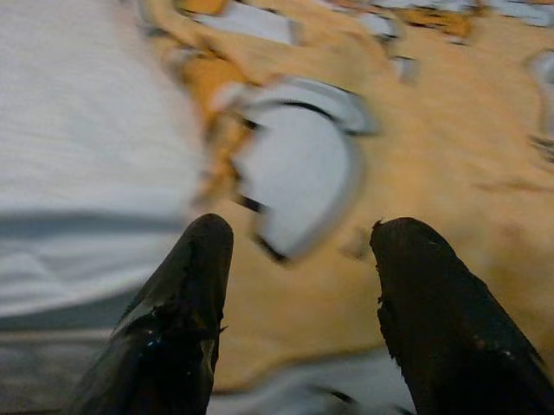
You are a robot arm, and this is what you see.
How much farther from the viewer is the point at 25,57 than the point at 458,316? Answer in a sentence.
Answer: It's 11.6 inches deeper.
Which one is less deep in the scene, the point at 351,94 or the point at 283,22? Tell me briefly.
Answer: The point at 351,94, it seems.
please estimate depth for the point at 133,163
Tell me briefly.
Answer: Depth: 11.4 inches.
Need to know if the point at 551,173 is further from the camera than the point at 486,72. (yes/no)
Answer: no
